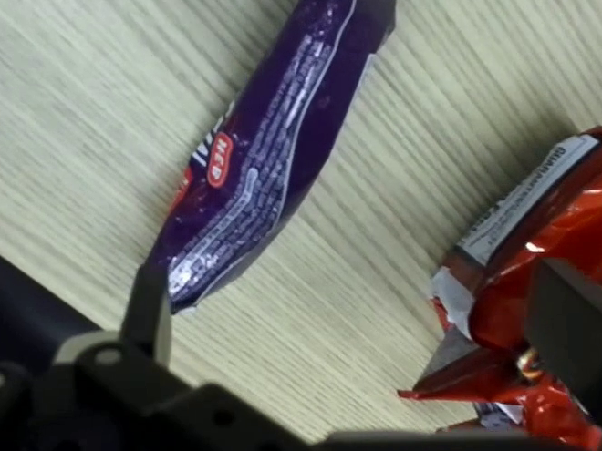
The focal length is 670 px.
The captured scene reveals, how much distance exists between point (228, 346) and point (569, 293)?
161mm

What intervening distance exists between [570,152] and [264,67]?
10.3 centimetres

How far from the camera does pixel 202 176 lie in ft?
0.71

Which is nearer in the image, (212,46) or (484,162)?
(212,46)

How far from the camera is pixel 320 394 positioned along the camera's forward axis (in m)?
0.30

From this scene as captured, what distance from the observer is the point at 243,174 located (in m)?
0.20

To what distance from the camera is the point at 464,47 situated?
8.80 inches

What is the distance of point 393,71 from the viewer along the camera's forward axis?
0.22 meters

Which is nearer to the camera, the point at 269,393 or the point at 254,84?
the point at 254,84

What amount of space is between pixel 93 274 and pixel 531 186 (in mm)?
161

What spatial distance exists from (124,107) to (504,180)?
5.45 inches

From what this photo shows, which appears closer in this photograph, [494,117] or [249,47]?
[249,47]

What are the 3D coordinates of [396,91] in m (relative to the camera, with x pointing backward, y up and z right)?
(-0.229, 0.045, 0.031)

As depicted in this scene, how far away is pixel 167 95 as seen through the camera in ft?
0.72

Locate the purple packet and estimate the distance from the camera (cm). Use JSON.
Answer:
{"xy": [273, 138], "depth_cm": 19.7}

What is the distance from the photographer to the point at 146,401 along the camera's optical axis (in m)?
0.10

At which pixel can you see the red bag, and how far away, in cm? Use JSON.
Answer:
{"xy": [583, 230], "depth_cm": 22.1}

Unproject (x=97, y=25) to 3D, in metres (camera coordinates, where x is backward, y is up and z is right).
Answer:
(-0.204, 0.063, -0.064)

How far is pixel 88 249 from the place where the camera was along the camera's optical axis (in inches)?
9.73
